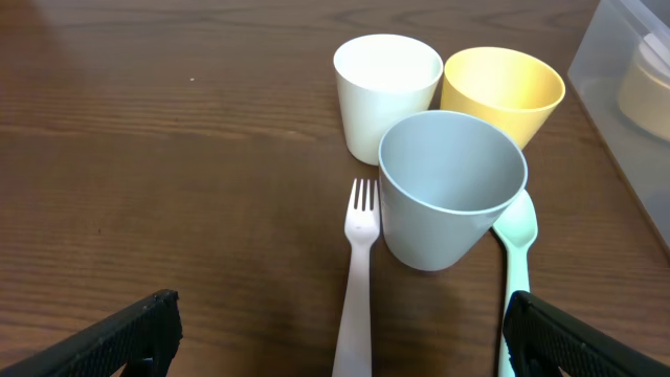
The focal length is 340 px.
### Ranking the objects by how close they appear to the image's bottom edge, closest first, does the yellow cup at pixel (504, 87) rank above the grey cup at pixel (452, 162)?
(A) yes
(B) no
(B) no

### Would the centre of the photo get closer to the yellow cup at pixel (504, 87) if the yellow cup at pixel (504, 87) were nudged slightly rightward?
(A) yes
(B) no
(B) no

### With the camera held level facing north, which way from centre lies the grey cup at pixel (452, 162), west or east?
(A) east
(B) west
(A) east

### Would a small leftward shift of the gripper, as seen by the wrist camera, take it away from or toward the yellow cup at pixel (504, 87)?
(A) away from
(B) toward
(A) away from

